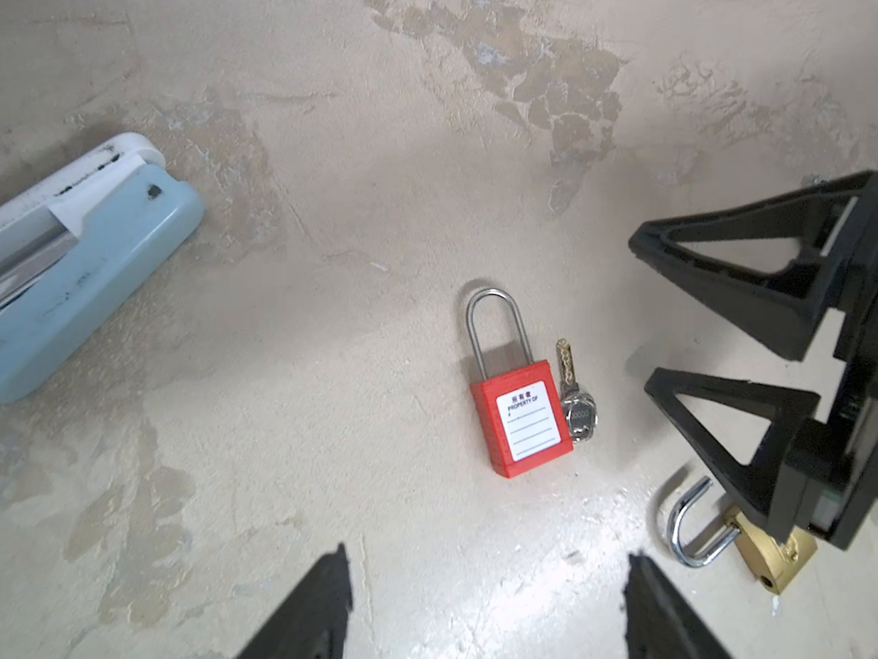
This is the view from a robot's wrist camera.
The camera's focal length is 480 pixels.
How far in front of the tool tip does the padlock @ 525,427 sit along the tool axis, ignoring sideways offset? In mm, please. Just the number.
124

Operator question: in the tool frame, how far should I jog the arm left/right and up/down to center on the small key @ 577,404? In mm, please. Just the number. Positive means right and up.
53, -73

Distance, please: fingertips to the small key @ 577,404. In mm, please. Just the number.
177

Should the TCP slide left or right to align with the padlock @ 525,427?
right

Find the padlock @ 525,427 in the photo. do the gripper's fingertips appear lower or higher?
lower

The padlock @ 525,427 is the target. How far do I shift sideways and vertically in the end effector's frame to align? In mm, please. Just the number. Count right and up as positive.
21, -65

